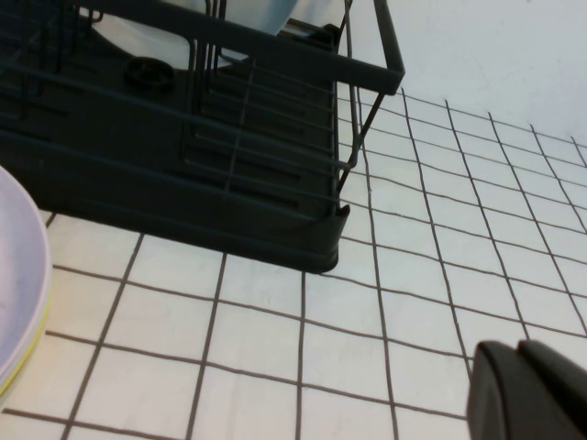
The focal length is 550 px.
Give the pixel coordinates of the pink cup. I can't spot any pink cup.
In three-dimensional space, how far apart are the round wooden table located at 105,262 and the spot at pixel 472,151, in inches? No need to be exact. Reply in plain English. This image doesn't seem to have a round wooden table in it.
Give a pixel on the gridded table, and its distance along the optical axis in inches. 276,368, 11 inches
